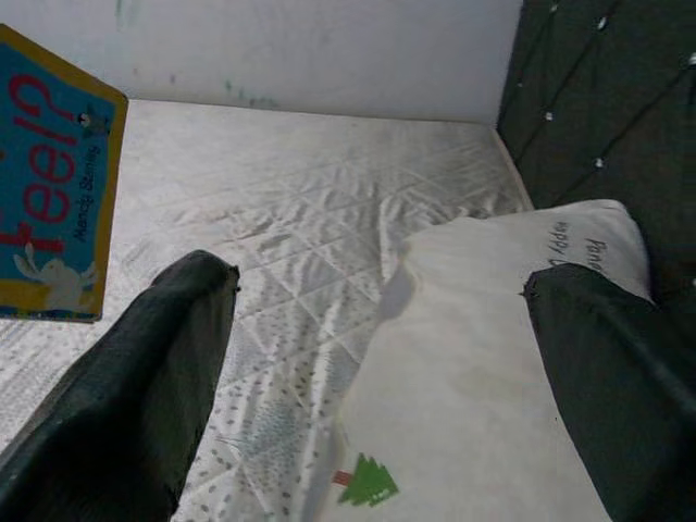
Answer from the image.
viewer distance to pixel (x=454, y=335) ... 40.1 centimeters
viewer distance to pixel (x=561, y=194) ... 78.1 centimeters
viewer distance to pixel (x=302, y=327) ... 61.4 centimeters
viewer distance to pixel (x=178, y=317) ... 7.0 centimeters
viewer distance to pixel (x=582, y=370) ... 8.2 centimeters
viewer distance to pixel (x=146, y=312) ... 7.0 centimeters
